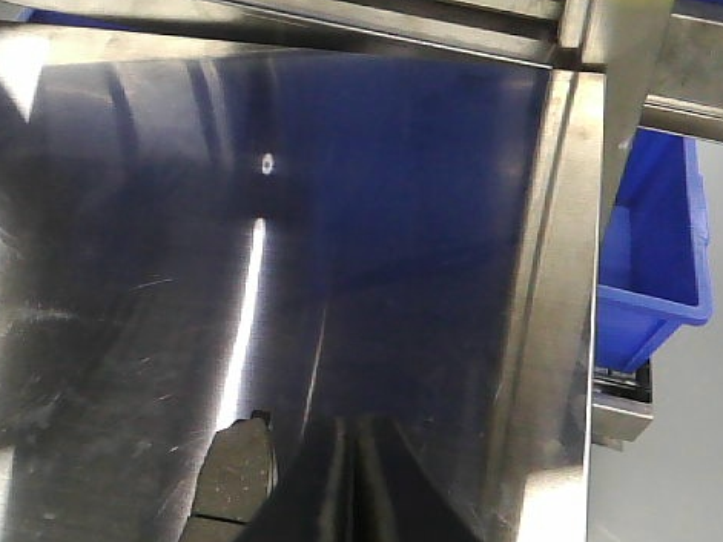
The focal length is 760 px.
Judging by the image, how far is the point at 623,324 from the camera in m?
0.955

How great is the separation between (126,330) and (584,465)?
235mm

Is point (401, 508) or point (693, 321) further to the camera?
point (693, 321)

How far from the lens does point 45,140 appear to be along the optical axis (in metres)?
0.499

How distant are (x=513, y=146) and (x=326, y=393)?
0.684 ft

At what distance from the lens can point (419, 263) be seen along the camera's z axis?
0.420m

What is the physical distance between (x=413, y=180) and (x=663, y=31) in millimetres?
189

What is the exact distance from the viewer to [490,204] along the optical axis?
447mm

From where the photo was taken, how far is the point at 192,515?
12.39 inches

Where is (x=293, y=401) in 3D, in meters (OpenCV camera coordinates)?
(-0.033, 0.063, 0.366)

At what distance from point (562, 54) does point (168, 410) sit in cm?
35.4

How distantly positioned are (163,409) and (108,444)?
0.029 meters

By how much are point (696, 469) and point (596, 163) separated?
0.877 m

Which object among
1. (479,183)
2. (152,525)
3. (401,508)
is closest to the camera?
(401,508)

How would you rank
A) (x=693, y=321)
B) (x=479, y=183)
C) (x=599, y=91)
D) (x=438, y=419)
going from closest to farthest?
(x=438, y=419)
(x=479, y=183)
(x=599, y=91)
(x=693, y=321)

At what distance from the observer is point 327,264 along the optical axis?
421 millimetres

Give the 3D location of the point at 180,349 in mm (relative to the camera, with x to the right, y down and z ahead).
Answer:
(-93, 40, 387)

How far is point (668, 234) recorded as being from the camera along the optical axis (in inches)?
42.46

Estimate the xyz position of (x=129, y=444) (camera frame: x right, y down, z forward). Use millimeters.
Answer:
(-108, 81, 353)

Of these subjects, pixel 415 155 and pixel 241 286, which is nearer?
pixel 241 286

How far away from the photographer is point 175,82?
0.532 metres

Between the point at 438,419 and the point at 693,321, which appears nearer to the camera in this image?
the point at 438,419

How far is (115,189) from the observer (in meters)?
0.466
